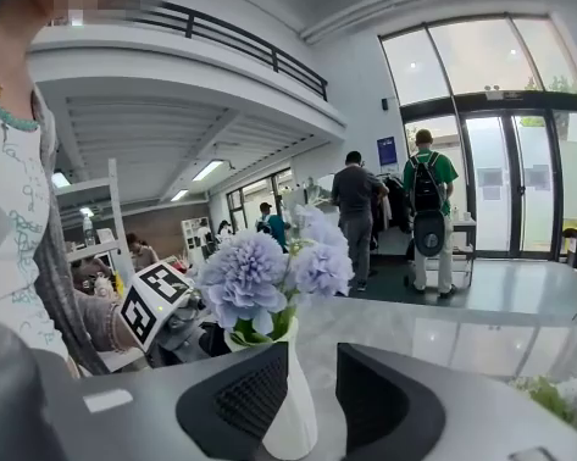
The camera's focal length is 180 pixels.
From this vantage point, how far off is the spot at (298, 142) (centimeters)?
Roughly 381.1 centimeters from the viewpoint.
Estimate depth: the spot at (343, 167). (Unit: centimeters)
I'd say 331.5 centimeters.
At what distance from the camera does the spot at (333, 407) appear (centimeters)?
I'd estimate 24.0 centimeters.
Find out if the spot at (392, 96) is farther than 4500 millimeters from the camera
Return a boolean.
false
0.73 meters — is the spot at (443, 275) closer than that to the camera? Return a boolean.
false
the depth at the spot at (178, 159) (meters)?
3.328 meters from the camera.
